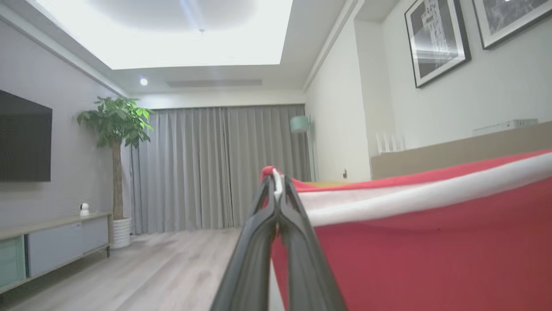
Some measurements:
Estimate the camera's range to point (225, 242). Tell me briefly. Close to 2.66 meters.
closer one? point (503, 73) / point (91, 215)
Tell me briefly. Point (503, 73) is the nearer one.
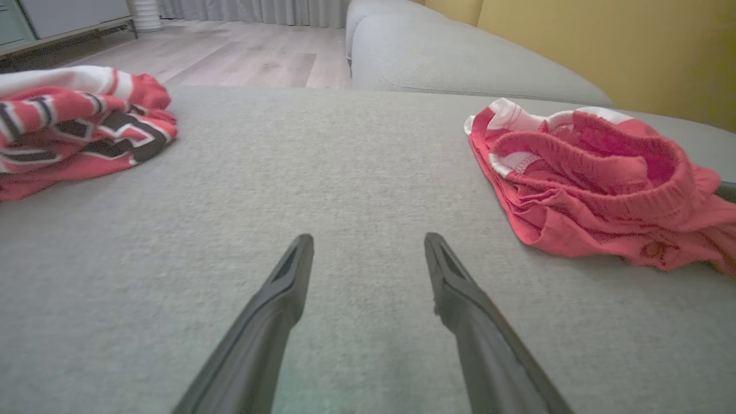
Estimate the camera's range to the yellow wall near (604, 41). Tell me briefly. Close to 0.69 meters.
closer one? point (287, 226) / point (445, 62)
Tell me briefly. Point (287, 226) is the nearer one.
